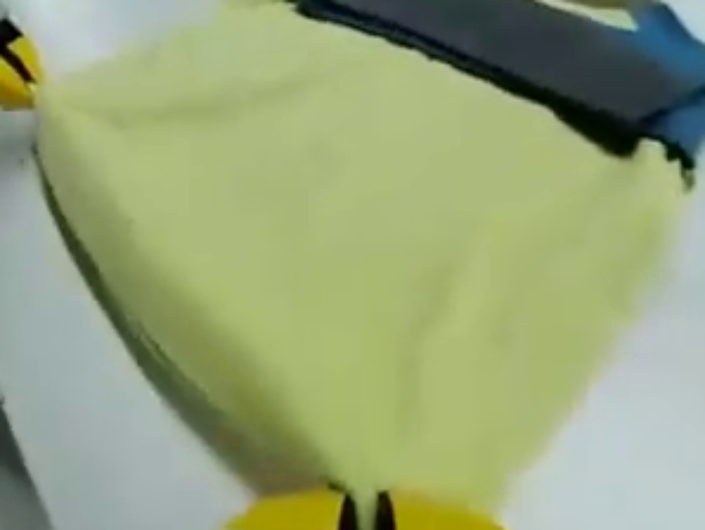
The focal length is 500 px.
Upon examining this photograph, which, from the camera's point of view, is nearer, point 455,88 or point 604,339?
point 604,339

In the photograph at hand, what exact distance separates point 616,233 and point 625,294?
0.091ft

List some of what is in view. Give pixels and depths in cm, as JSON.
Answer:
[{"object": "yellow garment", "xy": [351, 237], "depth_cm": 19.4}]

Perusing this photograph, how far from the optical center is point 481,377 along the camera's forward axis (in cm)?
15.1

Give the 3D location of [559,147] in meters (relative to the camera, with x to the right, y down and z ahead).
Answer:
(0.099, -0.056, 0.221)

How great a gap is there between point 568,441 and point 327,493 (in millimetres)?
83

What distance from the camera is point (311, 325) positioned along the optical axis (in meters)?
0.166

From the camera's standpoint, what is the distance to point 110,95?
0.923 ft

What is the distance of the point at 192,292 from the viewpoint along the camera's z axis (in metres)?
0.175

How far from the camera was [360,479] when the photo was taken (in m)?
0.122

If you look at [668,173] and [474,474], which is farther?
[668,173]

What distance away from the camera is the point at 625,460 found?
0.446 feet

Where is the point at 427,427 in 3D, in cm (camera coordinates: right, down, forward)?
(2.1, 4.7, 13.8)

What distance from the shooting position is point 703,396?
0.468 ft

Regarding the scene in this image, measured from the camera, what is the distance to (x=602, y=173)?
8.15 inches

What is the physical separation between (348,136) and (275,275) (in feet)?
0.294

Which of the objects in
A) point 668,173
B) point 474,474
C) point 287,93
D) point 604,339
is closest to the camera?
point 474,474

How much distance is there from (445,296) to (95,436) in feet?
0.453
